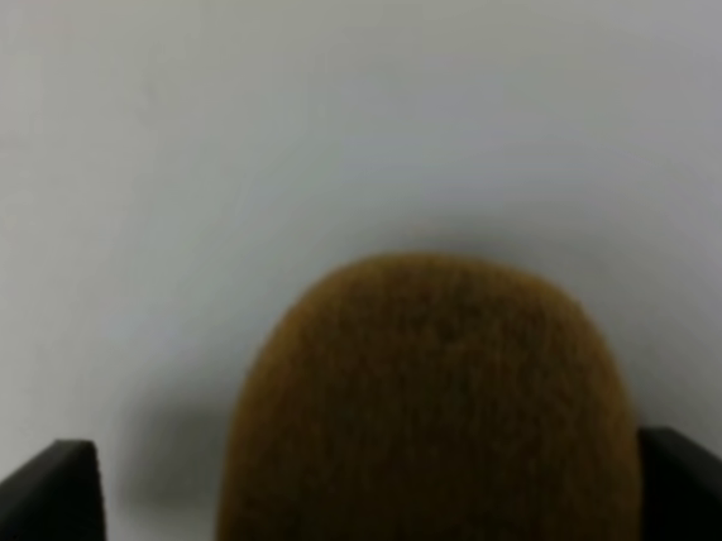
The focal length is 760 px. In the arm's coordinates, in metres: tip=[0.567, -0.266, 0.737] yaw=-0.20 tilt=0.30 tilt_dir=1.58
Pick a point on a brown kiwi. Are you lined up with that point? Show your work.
Brown kiwi: pixel (430, 415)
Spot straight below the gripper: (369, 478)
Error right in the image ≈ 0.007 m
Error up in the image ≈ 0.019 m
Image right, in the arm's axes = (cos(yaw), sin(yaw)) = (cos(-0.20), sin(-0.20)) = (0.980, -0.199)
Image up, in the arm's axes = (-sin(yaw), cos(yaw)) = (0.199, 0.980)
Move = error right × image right + error up × image up = 0.007 × (0.980, -0.199) + 0.019 × (0.199, 0.980) = (0.011, 0.017) m
Target = tip + move = (0.567, -0.266) + (0.011, 0.017) = (0.578, -0.249) m
Distance to move = √(0.011² + 0.017²) = 0.02025 m
Lined up (within 0.02 m)? 0.02025 ≥ 0.02, so no
